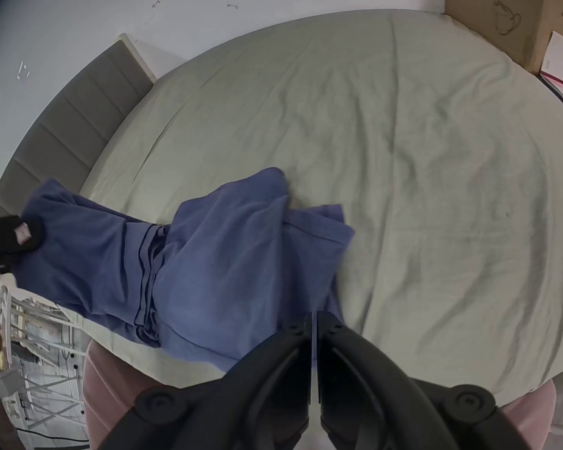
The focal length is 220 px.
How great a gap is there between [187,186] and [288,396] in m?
0.302

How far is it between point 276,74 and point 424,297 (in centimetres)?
46.3

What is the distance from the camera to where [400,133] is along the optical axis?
0.218 meters

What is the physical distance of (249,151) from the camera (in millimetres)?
288

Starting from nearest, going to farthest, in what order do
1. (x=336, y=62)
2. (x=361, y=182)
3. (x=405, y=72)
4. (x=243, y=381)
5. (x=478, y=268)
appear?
(x=243, y=381) → (x=478, y=268) → (x=361, y=182) → (x=405, y=72) → (x=336, y=62)

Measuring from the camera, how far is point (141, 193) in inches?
13.91

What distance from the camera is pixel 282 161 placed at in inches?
10.13

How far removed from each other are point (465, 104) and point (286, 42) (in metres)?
0.532

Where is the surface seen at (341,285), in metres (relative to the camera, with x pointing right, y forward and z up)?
(0.050, 0.173, -0.051)

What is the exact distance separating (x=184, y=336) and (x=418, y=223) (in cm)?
24.6

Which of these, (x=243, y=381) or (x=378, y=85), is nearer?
(x=243, y=381)

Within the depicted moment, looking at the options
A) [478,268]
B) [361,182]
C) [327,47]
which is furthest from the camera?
[327,47]

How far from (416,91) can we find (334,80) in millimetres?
138

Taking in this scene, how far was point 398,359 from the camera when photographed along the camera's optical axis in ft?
0.426

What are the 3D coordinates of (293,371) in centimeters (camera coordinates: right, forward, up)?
(0.3, 7.2, -5.7)

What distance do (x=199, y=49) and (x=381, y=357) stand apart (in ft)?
4.244

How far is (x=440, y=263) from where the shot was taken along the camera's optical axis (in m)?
0.148

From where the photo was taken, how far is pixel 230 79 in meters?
0.454

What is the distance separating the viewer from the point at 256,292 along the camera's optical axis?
0.556ft

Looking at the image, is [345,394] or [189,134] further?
[189,134]

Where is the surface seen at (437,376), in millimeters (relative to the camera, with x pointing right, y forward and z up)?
(117, 112, -121)

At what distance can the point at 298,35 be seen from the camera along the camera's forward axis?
502mm
